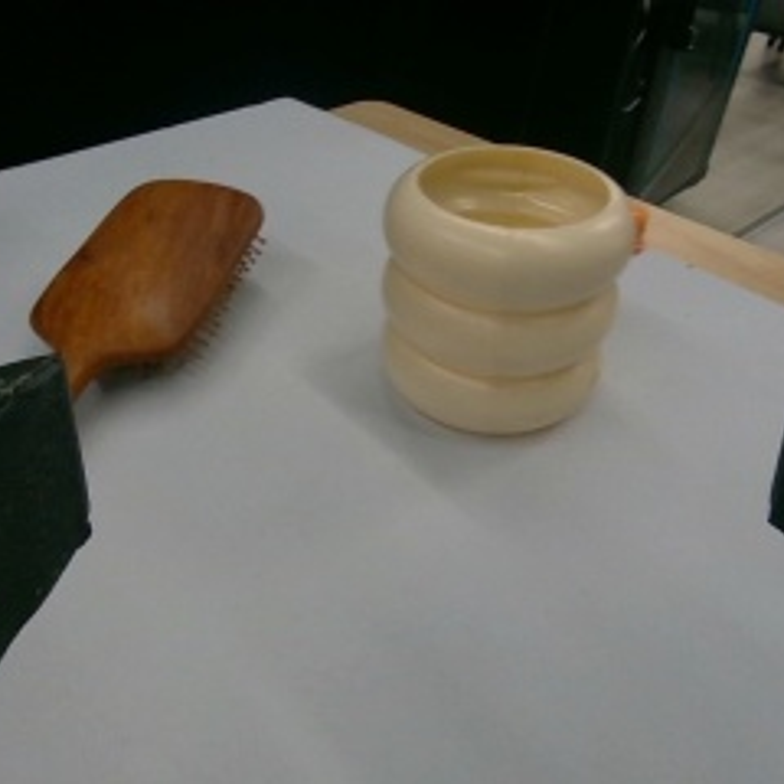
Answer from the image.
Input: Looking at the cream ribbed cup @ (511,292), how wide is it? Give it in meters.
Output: Probably around 0.096 meters.
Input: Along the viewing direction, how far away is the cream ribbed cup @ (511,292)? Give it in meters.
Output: It's roughly 0.267 meters from the lens.
